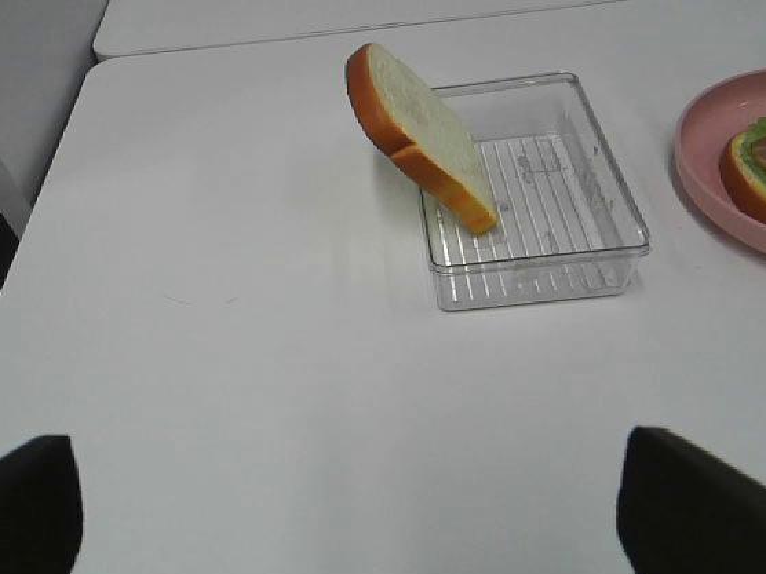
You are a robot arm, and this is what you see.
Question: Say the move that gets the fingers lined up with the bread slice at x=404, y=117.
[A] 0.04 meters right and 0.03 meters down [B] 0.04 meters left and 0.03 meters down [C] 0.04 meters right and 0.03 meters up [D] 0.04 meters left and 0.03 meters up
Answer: [C] 0.04 meters right and 0.03 meters up

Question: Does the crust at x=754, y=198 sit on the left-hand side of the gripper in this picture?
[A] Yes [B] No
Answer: [B] No

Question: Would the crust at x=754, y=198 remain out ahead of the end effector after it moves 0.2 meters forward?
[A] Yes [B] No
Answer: [A] Yes

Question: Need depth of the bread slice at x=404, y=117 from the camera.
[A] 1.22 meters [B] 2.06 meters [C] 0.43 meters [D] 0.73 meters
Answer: [C] 0.43 meters

